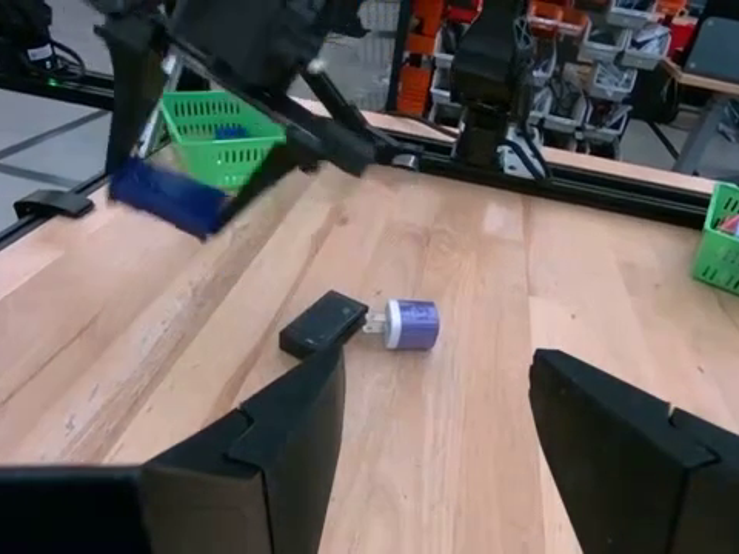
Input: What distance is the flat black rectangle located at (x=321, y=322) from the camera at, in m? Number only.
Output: 0.35
